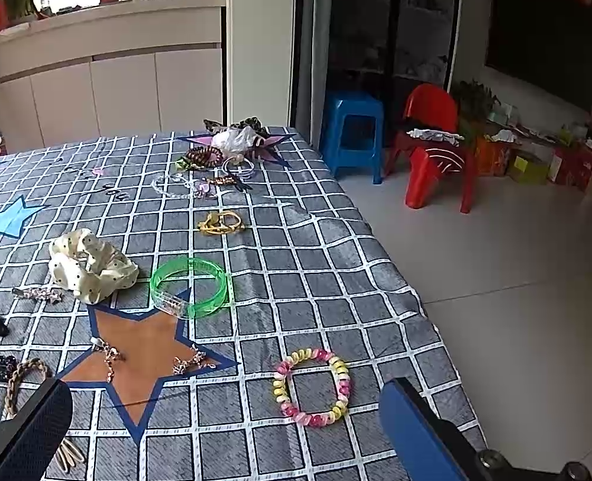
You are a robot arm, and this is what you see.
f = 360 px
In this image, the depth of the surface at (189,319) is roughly 12.7 in.
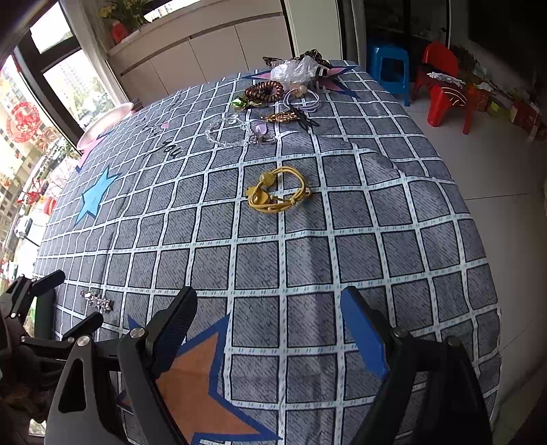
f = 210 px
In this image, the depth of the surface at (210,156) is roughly 9.3 in.
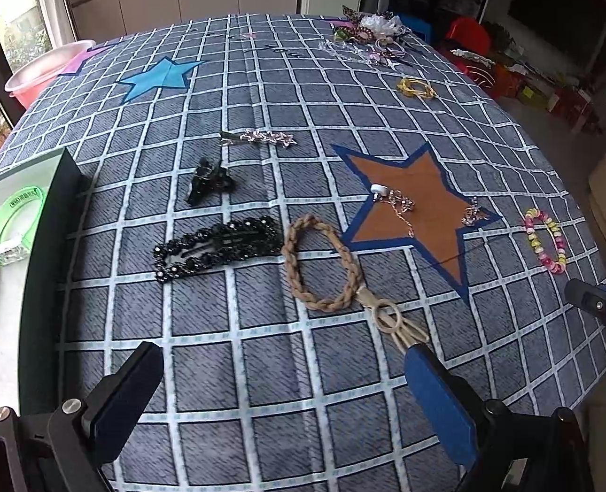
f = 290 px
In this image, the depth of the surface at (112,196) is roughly 7.6 in.
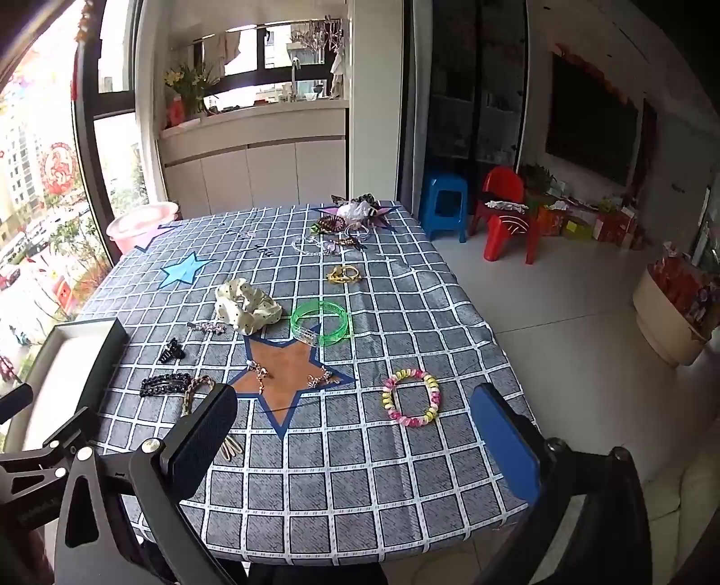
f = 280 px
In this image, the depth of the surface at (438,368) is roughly 12.6 in.
